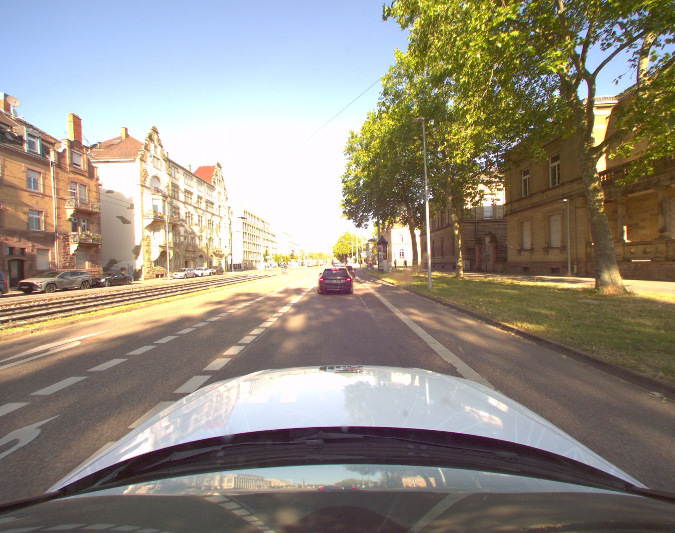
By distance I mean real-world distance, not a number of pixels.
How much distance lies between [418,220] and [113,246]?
1546 inches

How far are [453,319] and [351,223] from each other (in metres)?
24.8

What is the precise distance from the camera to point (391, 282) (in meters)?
20.1

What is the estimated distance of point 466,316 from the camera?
24.6 ft

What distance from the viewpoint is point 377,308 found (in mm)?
9101

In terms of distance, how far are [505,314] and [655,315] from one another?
276 centimetres

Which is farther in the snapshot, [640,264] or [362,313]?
[640,264]

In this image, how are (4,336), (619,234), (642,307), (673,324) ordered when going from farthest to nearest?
(619,234) → (642,307) → (4,336) → (673,324)

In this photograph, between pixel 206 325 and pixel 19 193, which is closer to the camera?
pixel 206 325

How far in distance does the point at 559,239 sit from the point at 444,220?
19084mm

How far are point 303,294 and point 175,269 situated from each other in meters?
38.0

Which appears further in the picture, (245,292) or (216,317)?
(245,292)

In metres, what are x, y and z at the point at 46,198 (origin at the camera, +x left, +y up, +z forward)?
(26.59, 6.13, 24.37)

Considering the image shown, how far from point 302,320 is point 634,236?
18.4 m

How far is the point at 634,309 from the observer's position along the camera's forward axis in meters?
6.34

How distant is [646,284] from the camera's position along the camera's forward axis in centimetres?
1048

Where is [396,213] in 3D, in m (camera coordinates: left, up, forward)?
(-7.06, 6.35, 32.10)

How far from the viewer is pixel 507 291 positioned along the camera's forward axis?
10532 millimetres

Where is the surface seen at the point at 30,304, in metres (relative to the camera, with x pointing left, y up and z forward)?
(14.78, -1.79, 12.89)

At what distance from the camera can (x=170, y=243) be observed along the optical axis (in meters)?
39.9

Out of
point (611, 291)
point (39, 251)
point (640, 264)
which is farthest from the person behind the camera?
point (39, 251)

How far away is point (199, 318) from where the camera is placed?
25.8 ft

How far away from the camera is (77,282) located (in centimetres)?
2222
